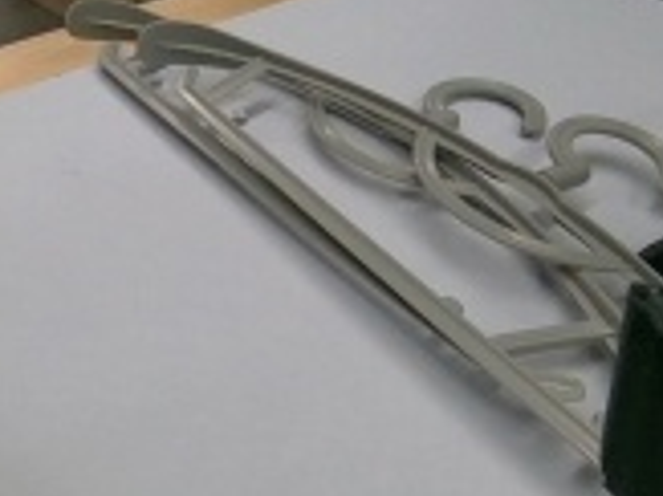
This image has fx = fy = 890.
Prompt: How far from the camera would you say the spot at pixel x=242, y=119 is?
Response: I'd estimate 482 millimeters.

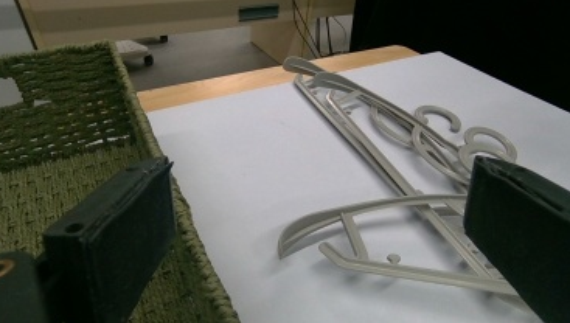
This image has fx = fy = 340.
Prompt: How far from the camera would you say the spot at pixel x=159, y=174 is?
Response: I'd estimate 84 millimeters.

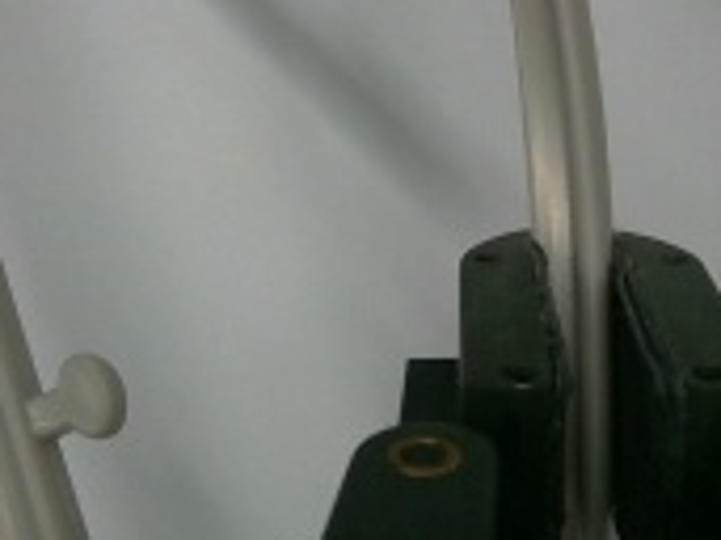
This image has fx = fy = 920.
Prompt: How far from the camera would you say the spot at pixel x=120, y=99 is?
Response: I'd estimate 210 millimeters.

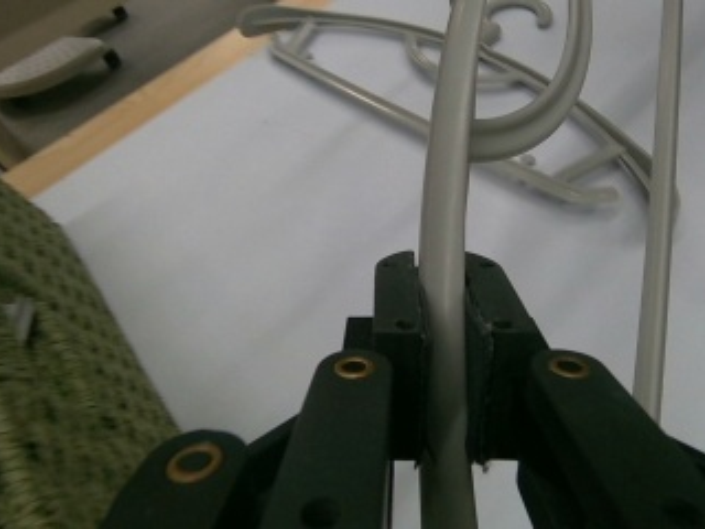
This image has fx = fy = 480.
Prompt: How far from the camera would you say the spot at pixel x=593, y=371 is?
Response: I'd estimate 70 millimeters.

